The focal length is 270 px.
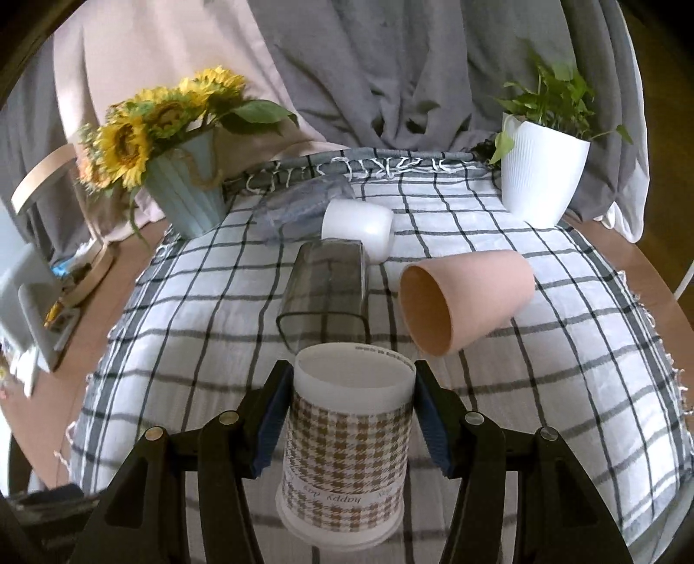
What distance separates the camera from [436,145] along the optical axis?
0.412 m

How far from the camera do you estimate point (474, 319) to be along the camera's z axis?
16.4 centimetres

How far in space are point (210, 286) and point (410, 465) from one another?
0.285 meters

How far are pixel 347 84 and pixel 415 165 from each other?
19.5 cm

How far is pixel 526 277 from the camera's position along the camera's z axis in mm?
187

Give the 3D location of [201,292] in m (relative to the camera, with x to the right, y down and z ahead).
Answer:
(-0.182, -0.007, 0.290)

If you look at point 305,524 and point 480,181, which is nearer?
point 305,524

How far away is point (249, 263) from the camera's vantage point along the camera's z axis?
0.317m

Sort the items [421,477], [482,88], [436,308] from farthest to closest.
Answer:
[482,88], [436,308], [421,477]

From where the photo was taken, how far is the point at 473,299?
0.164 m

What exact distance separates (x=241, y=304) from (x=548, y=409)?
1.002 ft

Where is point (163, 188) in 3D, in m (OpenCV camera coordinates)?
(-0.274, -0.160, 0.296)

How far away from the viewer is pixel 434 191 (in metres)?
0.403

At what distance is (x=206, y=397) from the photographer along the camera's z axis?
19.6 centimetres

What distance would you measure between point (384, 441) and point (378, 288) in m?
0.191

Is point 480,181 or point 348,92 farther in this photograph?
point 480,181

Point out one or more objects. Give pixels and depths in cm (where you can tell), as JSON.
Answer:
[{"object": "white cup", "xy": [358, 225], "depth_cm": 24.6}, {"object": "white plant pot", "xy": [543, 174], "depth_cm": 25.9}, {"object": "sunflower vase", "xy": [186, 190], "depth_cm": 31.8}, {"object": "clear cup", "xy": [303, 204]}, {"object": "brown houndstooth paper cup", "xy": [348, 450], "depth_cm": 8.0}, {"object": "pink cup", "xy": [463, 299], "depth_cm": 16.1}]

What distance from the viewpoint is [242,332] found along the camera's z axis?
241 mm
